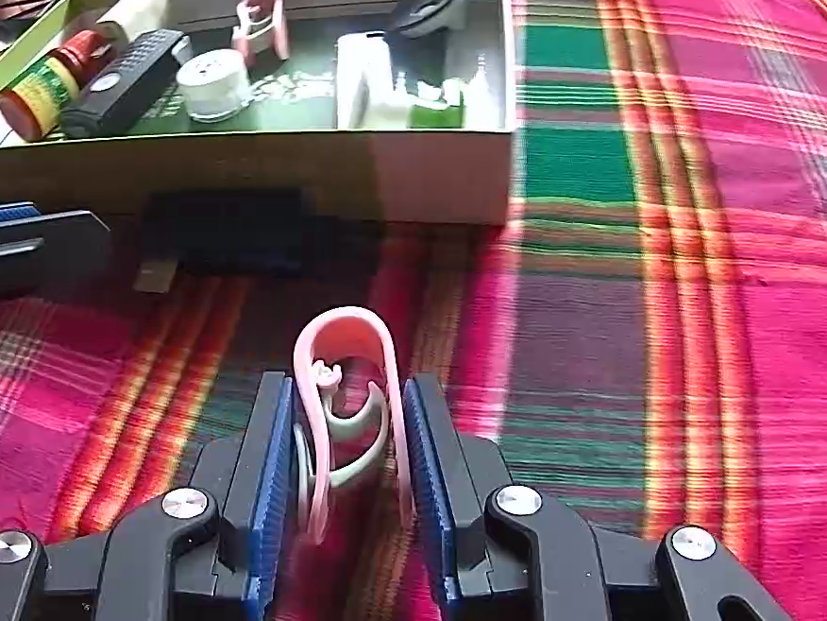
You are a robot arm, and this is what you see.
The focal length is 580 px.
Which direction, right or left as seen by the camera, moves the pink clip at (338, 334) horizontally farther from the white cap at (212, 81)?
Right
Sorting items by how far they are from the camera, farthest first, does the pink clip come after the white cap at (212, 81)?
Yes
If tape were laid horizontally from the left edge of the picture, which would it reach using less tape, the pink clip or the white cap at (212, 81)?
The white cap
